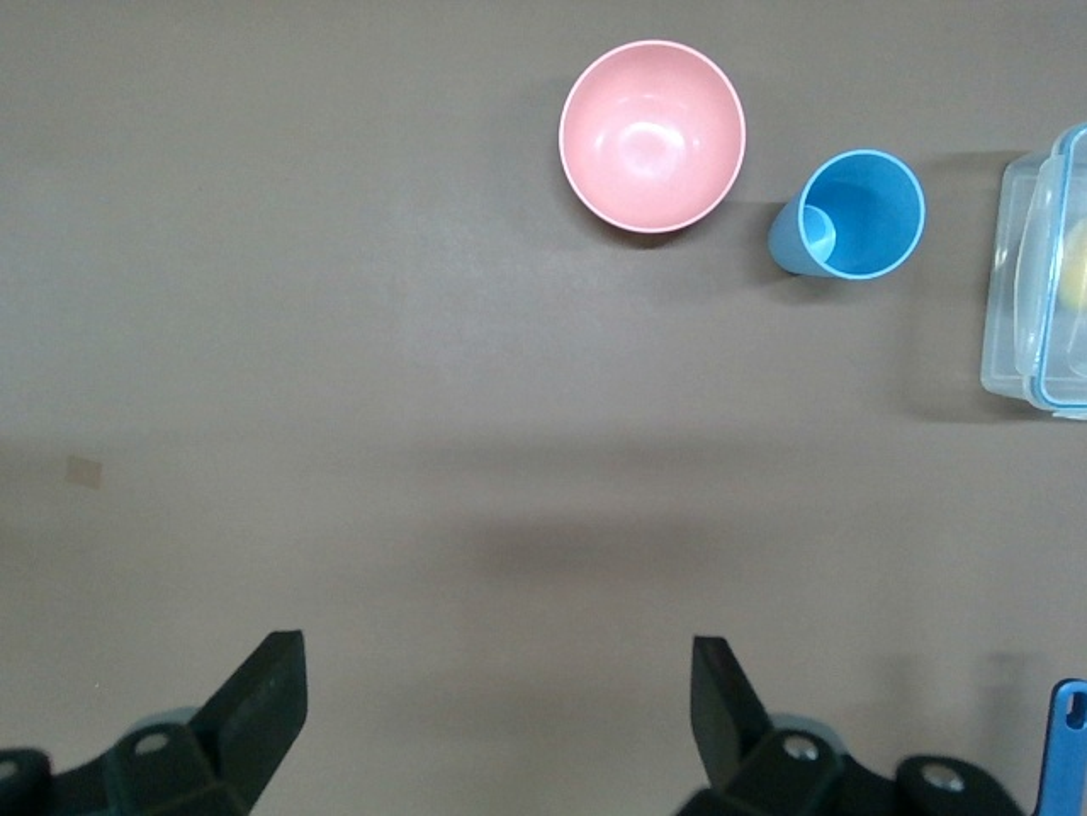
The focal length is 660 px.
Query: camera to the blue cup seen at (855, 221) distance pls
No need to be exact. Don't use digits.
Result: Fifty centimetres
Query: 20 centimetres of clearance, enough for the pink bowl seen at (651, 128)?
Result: Yes
